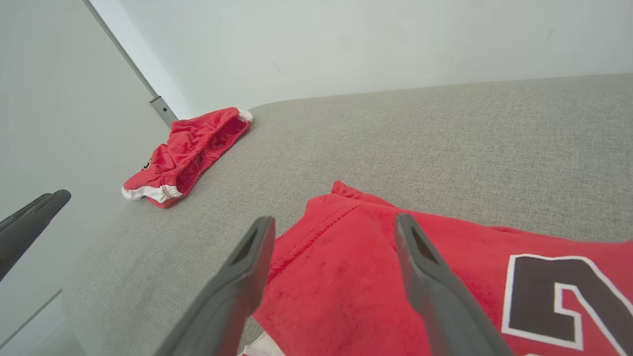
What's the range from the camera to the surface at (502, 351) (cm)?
Estimated at 5.3 cm.
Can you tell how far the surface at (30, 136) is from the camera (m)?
Close to 0.913 m.
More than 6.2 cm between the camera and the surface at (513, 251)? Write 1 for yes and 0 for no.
1
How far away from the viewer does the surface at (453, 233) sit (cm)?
Depth: 17.0 cm.
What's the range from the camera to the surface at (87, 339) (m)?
0.330 m or so.
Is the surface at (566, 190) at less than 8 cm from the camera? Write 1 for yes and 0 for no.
0
